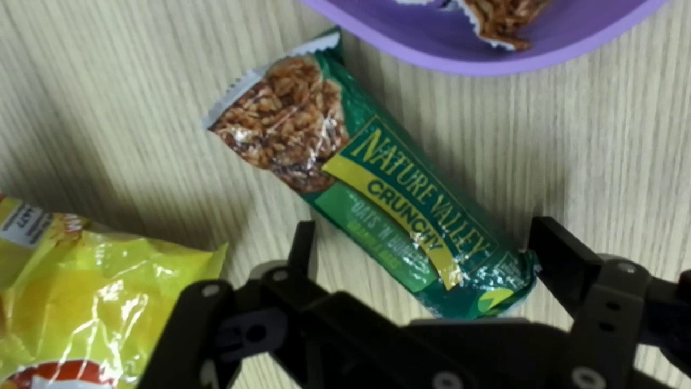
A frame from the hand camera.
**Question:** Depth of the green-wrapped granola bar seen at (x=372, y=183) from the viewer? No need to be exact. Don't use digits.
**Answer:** One hundred thirty-one millimetres

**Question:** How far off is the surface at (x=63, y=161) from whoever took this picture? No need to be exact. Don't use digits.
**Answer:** One hundred fifty-nine millimetres

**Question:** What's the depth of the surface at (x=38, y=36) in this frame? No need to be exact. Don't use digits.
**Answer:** One hundred forty millimetres

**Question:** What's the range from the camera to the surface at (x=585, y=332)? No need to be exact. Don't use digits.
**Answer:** Eighty millimetres

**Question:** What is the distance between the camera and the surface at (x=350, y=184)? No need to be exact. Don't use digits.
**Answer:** One hundred thirty millimetres

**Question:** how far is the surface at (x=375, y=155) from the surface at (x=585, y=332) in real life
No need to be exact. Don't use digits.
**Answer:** Seventy-four millimetres

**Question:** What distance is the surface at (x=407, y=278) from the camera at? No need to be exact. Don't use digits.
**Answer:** One hundred forty-six millimetres

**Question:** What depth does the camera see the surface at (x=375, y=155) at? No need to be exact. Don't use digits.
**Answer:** One hundred twenty-eight millimetres

